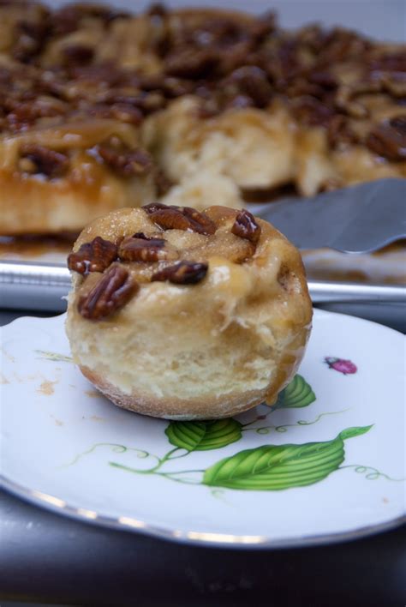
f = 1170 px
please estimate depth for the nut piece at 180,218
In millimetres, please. 370
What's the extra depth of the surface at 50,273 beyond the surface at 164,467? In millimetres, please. 139
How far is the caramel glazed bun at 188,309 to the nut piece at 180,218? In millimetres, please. 45
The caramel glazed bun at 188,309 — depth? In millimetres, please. 335
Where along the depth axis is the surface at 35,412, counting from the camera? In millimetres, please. 348
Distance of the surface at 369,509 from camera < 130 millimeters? No.
